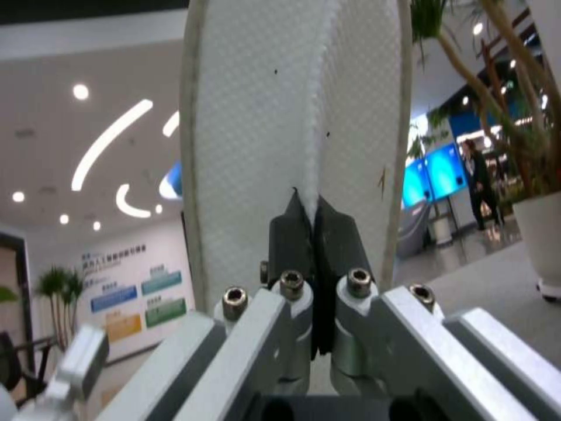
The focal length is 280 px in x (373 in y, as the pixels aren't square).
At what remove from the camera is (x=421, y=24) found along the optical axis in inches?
79.49
